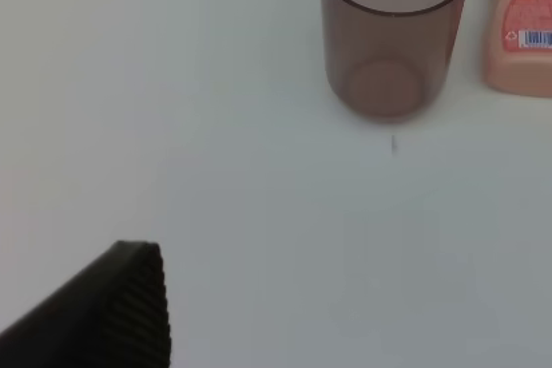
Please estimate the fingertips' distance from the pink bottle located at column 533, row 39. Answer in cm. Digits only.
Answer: 30.9
